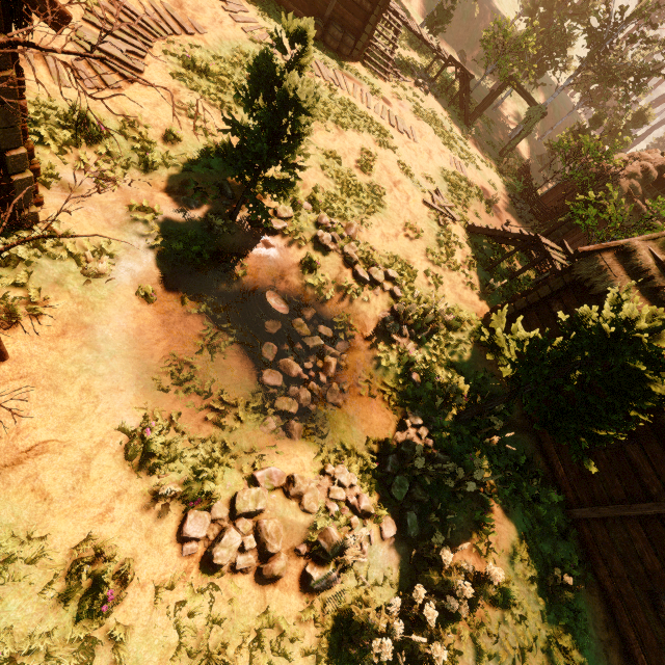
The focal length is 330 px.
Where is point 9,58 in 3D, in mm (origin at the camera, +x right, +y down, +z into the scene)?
(-3794, -3220, 3910)

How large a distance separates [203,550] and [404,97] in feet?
72.1

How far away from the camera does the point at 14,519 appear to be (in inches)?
167

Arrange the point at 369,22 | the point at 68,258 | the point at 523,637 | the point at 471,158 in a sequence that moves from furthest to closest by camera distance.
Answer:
the point at 471,158
the point at 369,22
the point at 523,637
the point at 68,258

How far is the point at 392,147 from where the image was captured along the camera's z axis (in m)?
14.4

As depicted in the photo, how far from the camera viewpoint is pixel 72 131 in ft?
23.0

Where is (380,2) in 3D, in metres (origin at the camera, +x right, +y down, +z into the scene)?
(2.22, -15.16, 15.28)

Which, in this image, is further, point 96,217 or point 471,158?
point 471,158

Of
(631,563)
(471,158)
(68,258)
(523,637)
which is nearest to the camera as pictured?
(68,258)

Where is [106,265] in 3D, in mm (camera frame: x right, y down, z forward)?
(-4269, -1266, 6281)

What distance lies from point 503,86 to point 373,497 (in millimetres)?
28442

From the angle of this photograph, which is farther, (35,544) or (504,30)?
(504,30)

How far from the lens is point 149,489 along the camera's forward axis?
5.06 meters

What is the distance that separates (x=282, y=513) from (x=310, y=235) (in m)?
7.27

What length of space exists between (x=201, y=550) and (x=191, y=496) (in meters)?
0.83

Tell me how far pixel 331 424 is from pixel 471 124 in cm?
2657

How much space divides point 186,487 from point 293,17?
64.0 ft

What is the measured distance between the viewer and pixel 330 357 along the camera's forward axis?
8.61 metres

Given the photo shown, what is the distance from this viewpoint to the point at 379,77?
18391 mm

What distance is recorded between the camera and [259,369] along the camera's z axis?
25.6 feet

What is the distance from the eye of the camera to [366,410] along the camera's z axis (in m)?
8.58

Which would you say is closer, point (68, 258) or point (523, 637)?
point (68, 258)

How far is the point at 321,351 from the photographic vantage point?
9000 millimetres
